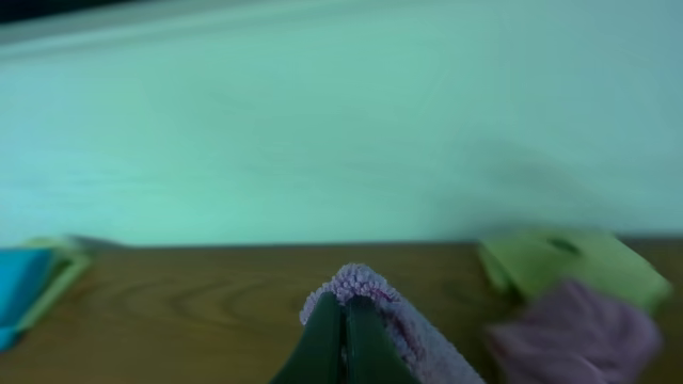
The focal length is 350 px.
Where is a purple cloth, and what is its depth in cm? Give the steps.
Pixel: (582, 340)
Opposite edges: (488, 332), (657, 332)
Apparent span = 657 - 488 = 169 px
Actual span ≈ 18.4 cm
Depth = focal length × actual span / apparent span = 350 × 18.4 / 169 = 38.1 cm
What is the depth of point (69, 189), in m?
0.595
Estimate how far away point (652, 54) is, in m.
0.329
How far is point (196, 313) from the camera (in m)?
0.535
